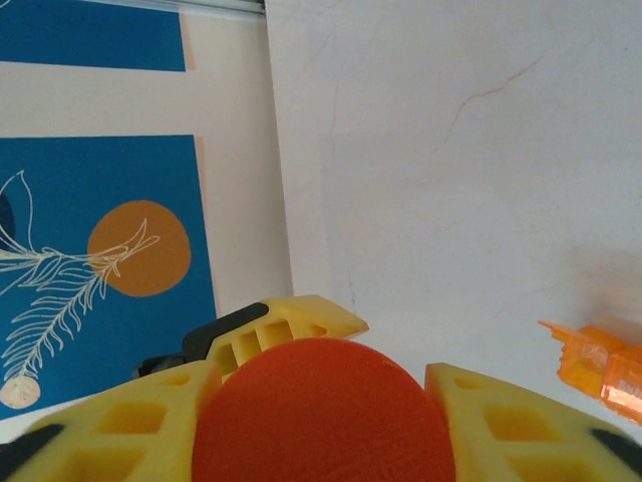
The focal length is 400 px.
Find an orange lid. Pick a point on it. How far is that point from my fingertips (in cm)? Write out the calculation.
Where the fingertips would meet: pixel (324, 382), depth ≈ 9.4 cm
Orange lid: pixel (317, 409), depth ≈ 7.2 cm
Forward = object depth - fingertip depth = 7.2 - 9.4 = -2.2 cm
Right of the fingertips ≈ -0.2 cm
Down from the fingertips ≈ -0.3 cm
Straight-line distance = √(forward² + right² + down²) = √((-2.2)² + (-0.2)² + (-0.3)²) = 2.2 cm
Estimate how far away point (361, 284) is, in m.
0.516
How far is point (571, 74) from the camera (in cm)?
25.9
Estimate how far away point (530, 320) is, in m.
0.310
